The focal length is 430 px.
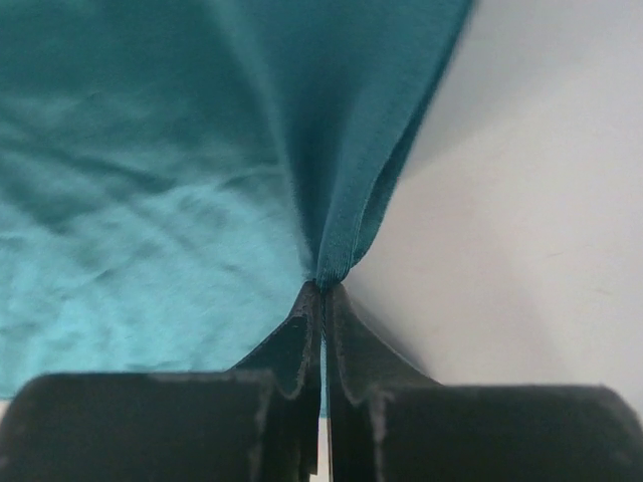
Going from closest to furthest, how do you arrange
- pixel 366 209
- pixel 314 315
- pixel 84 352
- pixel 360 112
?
pixel 314 315 → pixel 360 112 → pixel 366 209 → pixel 84 352

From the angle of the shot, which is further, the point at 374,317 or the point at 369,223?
the point at 374,317

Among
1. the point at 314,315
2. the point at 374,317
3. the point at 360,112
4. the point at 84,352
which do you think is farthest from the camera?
the point at 84,352

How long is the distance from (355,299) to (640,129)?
118 mm

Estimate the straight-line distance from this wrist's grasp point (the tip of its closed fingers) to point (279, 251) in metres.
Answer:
0.037

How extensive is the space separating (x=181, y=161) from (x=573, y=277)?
15.7cm

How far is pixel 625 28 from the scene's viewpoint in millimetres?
119

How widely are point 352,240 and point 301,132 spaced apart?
43mm

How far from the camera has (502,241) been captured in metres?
0.162

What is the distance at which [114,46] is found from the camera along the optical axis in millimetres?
140

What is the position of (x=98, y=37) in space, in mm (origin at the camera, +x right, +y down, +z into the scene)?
(-72, -65, 139)

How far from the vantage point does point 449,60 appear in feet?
0.423

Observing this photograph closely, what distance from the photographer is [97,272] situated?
19.6cm

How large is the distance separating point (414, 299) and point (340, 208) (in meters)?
0.056

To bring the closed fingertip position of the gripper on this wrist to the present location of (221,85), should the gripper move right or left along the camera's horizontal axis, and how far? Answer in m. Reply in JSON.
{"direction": "left", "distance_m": 0.034}

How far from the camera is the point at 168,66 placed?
0.466ft

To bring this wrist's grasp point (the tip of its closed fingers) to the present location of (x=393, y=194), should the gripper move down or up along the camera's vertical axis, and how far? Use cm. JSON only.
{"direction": "up", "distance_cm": 3.4}

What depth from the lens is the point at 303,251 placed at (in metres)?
0.175

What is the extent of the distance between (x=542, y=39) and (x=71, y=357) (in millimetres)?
256

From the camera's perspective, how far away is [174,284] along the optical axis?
19.6cm

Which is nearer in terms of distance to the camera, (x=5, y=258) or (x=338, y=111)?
(x=338, y=111)

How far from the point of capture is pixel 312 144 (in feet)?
0.488

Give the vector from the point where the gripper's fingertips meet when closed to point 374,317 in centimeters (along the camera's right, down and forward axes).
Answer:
(2.3, 1.7, 4.2)

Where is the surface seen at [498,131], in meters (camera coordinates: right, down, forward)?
(0.058, -0.036, 0.139)

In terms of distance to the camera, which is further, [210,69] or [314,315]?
[210,69]

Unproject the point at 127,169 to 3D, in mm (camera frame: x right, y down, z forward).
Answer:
(-74, -27, 165)

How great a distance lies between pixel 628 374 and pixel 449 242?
11.2cm
